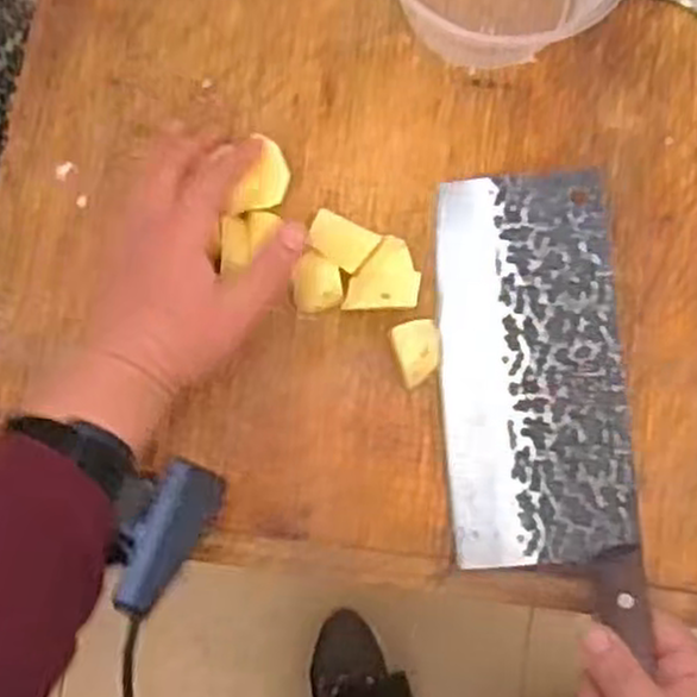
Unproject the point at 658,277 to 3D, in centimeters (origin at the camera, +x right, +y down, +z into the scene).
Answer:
(17.4, -4.0, 50.4)

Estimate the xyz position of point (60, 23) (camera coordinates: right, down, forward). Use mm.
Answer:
(-161, -184, 523)

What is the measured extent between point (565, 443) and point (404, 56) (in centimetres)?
23.3

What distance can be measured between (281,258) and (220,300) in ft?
0.116

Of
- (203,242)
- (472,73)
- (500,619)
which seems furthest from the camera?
(500,619)

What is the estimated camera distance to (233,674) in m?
1.256

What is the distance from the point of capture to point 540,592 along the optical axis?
493 mm

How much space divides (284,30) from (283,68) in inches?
0.90

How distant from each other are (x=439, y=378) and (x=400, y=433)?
0.120 ft

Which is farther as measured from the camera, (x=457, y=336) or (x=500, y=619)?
(x=500, y=619)

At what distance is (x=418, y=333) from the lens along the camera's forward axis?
48.9 centimetres

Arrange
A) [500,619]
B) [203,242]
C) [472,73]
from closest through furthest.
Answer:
1. [203,242]
2. [472,73]
3. [500,619]

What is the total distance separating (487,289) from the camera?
0.496m

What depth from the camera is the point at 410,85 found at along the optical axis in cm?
51.6

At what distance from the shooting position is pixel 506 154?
0.512 meters

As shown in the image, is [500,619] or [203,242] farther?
[500,619]

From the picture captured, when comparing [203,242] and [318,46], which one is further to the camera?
[318,46]

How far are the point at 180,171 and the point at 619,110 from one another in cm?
24.7

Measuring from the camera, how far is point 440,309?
50.5 cm

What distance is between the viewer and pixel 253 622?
49.85 inches

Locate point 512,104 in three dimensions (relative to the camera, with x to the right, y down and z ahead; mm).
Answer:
(94, -140, 515)

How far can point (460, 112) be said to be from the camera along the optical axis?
0.515 metres

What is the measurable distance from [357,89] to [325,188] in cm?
6.1
